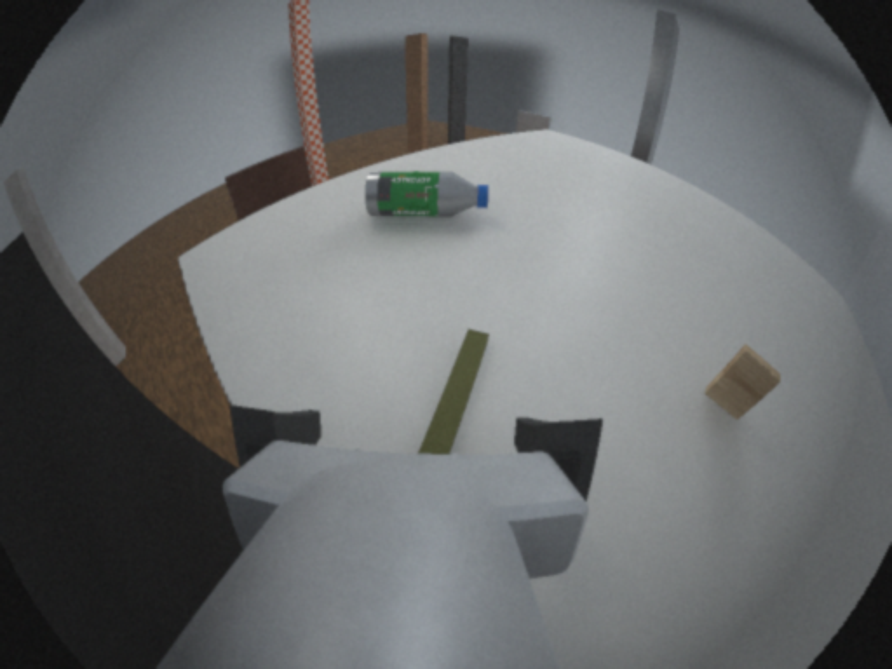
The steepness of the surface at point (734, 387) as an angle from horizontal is 90 degrees.
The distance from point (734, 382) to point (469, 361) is 217 millimeters.
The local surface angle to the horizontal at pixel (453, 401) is 1 degree.
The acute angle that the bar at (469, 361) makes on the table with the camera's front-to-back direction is 18 degrees.
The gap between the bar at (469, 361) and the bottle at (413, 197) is 177 millimeters.
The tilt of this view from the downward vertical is 42 degrees.
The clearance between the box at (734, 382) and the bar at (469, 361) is 196 millimeters.
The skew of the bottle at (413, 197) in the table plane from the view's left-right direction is 4 degrees.
